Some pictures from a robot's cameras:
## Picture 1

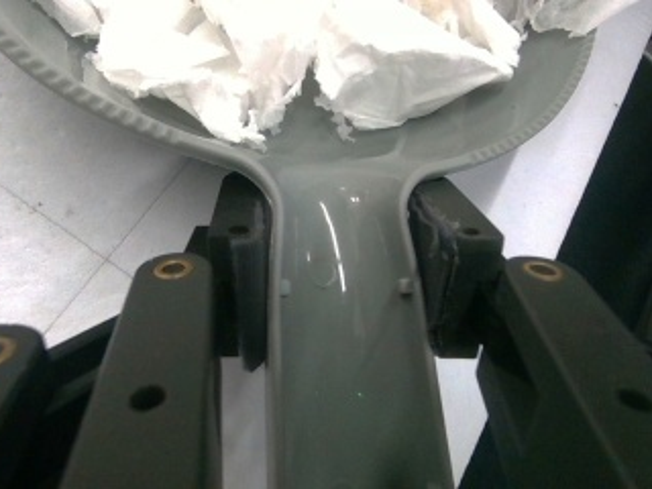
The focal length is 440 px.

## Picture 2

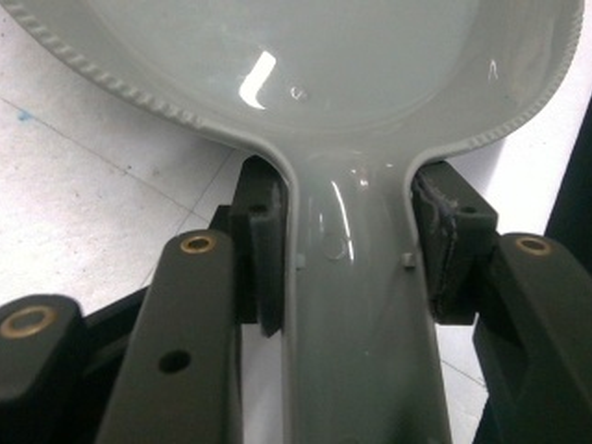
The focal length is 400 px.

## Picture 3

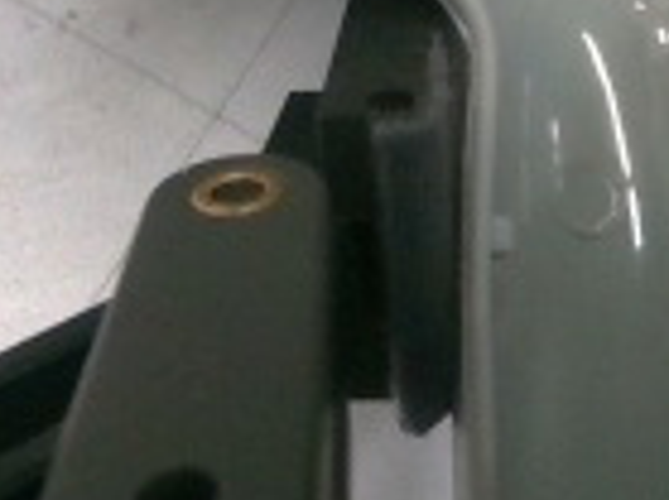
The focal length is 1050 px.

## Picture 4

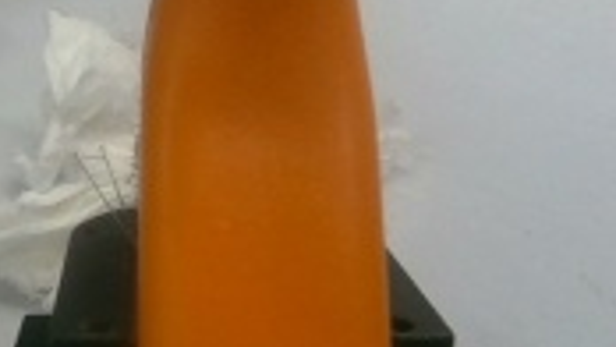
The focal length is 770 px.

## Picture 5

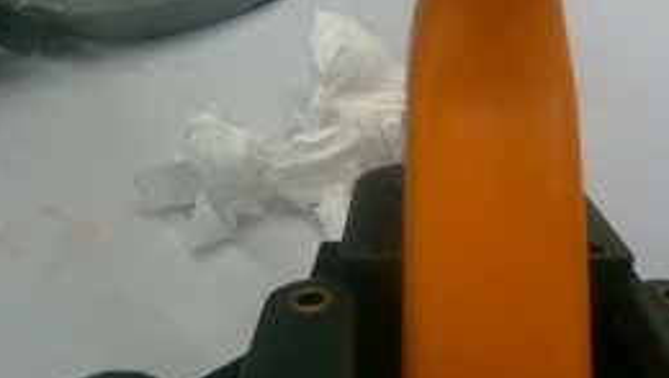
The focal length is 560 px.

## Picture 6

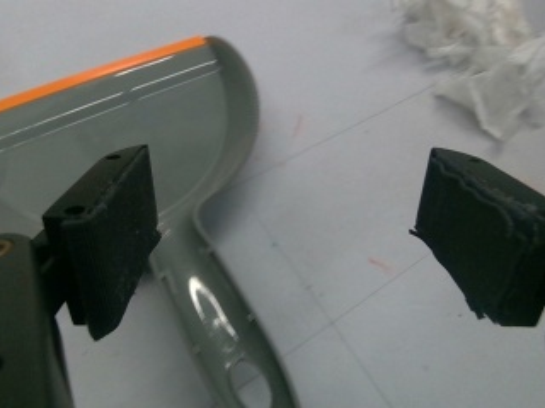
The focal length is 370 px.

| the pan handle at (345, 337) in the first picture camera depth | 8.0 cm |
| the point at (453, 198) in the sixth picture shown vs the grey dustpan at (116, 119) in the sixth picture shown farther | the grey dustpan at (116, 119) in the sixth picture shown |
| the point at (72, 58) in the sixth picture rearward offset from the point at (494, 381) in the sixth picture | 8.0 cm |
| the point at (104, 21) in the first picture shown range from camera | 9.5 cm |
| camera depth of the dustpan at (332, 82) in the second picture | 11.5 cm |
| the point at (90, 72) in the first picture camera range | 8.9 cm |
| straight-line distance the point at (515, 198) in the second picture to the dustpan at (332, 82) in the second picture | 7.9 cm |
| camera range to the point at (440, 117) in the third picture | 7.4 cm |
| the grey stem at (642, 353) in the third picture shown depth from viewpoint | 7.8 cm |
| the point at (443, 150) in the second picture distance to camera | 8.7 cm |
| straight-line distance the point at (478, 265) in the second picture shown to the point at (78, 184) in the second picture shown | 9.9 cm |
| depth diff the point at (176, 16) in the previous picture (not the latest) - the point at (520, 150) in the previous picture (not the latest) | 31.9 cm |
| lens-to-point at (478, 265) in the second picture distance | 7.1 cm |
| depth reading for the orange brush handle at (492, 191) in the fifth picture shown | 6.9 cm |
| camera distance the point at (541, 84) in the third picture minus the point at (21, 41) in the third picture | -4.2 cm |
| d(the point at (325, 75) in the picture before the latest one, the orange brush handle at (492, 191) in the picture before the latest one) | 19.8 cm |
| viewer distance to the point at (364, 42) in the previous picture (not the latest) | 26.7 cm |
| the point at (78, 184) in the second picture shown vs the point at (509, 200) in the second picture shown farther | the point at (509, 200) in the second picture shown |
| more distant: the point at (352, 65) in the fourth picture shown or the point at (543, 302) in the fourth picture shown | the point at (543, 302) in the fourth picture shown |
